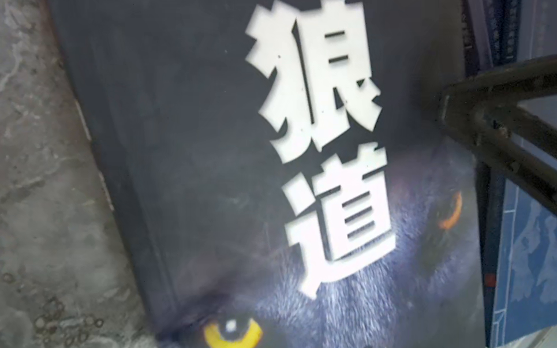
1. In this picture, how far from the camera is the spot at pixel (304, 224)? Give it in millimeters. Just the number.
129
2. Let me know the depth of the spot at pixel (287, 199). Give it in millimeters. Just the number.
125
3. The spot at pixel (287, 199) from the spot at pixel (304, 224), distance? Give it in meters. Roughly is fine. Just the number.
0.01
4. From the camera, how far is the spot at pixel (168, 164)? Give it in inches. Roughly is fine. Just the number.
4
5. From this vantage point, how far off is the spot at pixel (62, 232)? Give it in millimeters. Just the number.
110
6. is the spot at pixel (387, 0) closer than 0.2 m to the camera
yes
